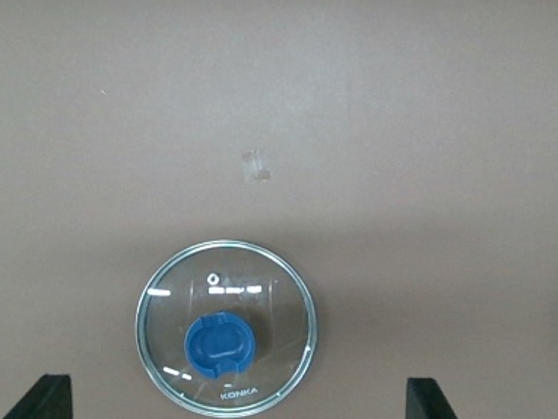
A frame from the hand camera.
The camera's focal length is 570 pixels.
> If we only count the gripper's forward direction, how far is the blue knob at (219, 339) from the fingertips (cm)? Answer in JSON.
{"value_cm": 32.1}
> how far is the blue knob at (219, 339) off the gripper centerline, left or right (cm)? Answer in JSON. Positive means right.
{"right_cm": -4.1}
